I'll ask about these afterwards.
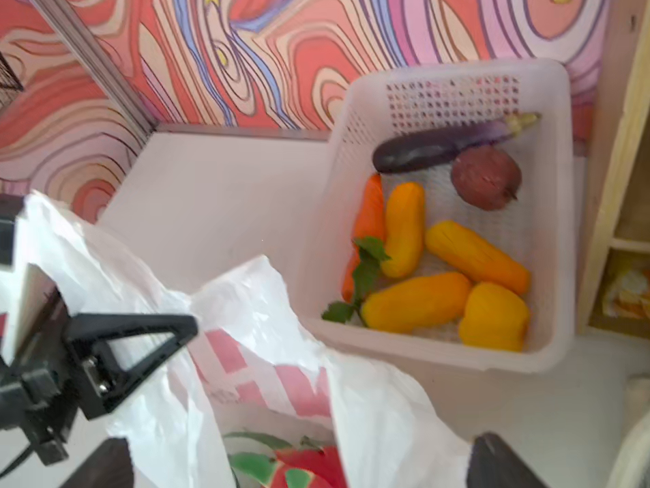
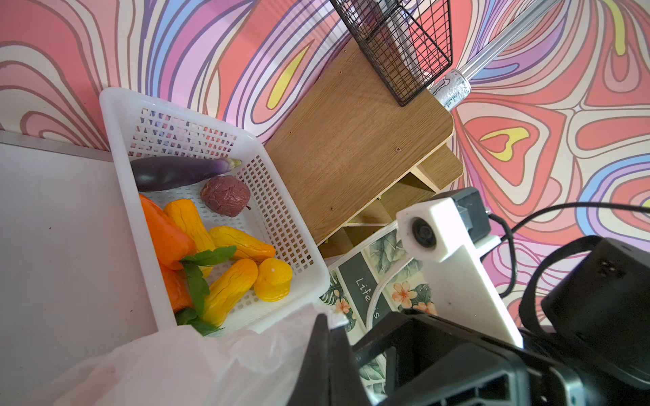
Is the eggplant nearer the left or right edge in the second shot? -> left
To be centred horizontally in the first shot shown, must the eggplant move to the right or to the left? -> left
